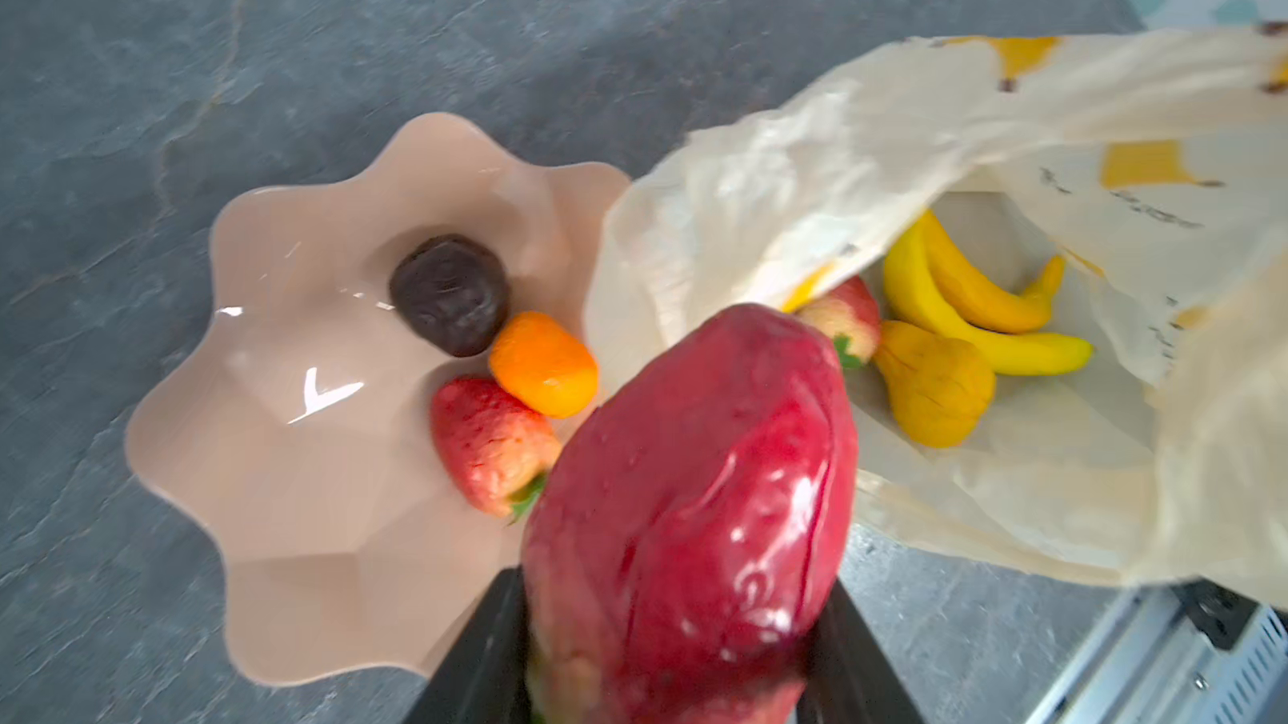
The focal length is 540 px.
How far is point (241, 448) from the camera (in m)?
0.242
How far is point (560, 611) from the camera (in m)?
0.076
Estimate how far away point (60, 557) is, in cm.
25.1
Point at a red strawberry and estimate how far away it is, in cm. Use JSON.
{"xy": [497, 446], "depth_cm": 26.0}
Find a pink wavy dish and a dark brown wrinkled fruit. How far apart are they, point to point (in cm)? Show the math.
Pink wavy dish: at (278, 437), depth ≈ 25.7 cm
Dark brown wrinkled fruit: at (449, 286), depth ≈ 26.2 cm
Difference in the image plane ≈ 10.5 cm
Depth difference = 26.2 - 25.7 = 0.5 cm
Total distance = √(difference in the image plane² + depth difference²) = √(10.5² + 0.5²) = 10.5 cm
